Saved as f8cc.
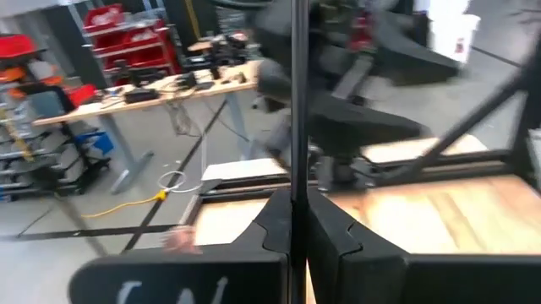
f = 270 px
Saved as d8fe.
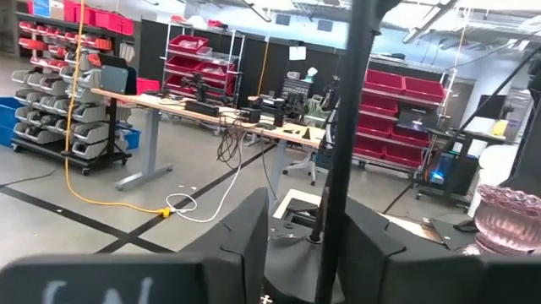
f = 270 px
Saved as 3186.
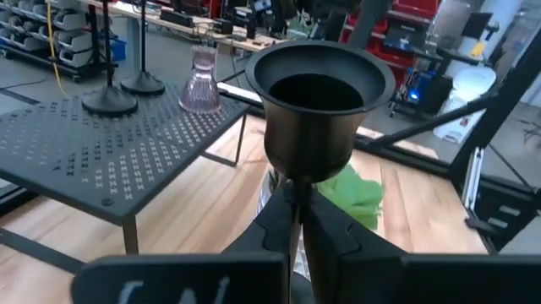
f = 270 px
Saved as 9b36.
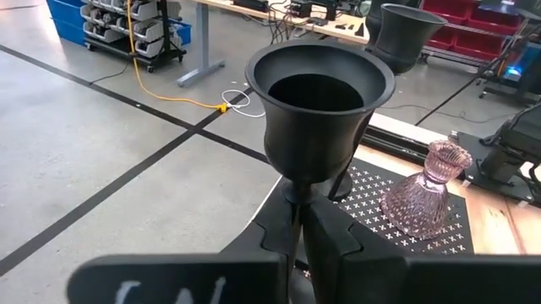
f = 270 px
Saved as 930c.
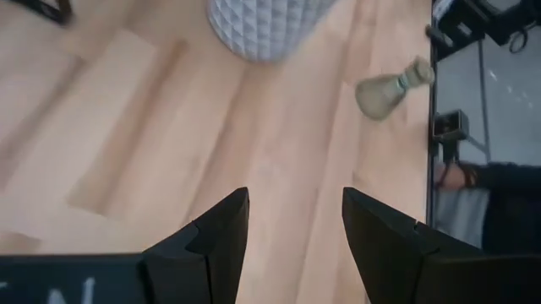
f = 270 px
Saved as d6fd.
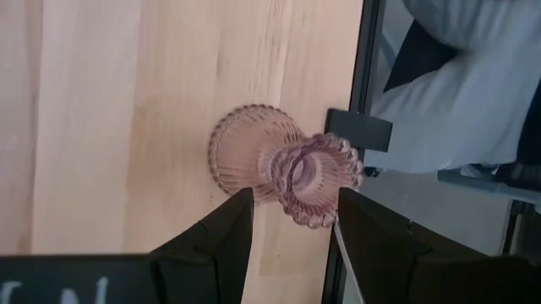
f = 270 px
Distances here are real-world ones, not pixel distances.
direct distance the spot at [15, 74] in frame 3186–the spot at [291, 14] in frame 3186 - 3.24 meters
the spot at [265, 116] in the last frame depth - 0.20 meters
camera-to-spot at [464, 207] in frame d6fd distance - 1.05 meters
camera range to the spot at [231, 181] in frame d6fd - 0.20 meters
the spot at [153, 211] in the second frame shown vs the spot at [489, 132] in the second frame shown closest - The spot at [153, 211] in the second frame shown
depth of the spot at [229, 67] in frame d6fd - 0.19 meters
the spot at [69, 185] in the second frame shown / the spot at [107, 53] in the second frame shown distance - 1.11 meters
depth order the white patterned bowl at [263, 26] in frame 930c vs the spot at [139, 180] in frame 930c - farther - The white patterned bowl at [263, 26] in frame 930c
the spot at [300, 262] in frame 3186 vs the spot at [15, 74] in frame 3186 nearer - The spot at [300, 262] in frame 3186
